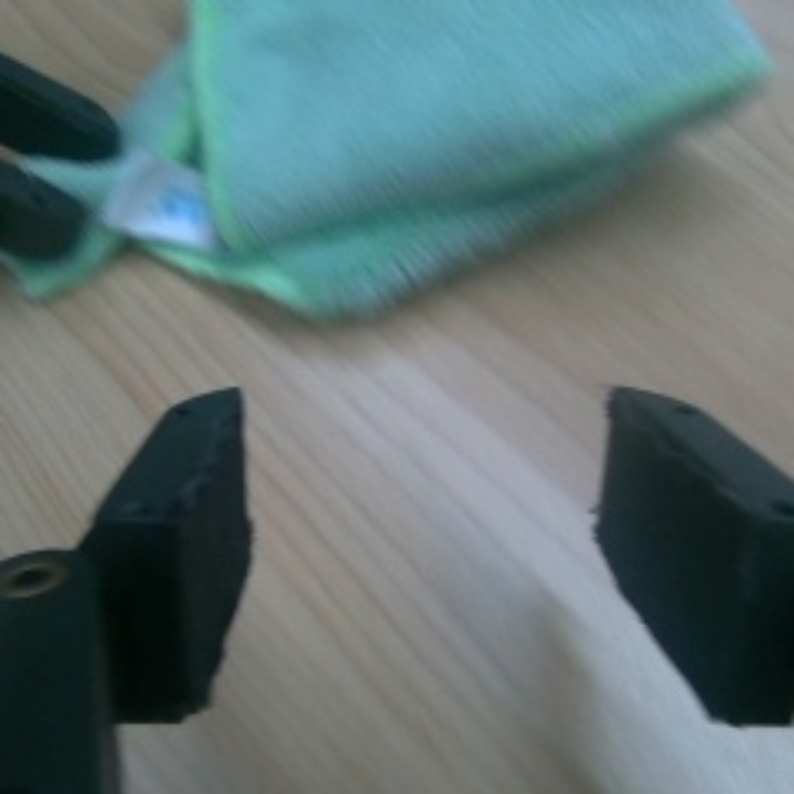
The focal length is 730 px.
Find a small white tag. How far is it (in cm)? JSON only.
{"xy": [155, 208], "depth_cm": 18.8}
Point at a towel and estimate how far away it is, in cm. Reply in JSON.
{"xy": [365, 138], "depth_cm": 16.3}
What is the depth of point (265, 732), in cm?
13.7
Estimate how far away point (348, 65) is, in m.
0.173
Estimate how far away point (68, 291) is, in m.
0.196
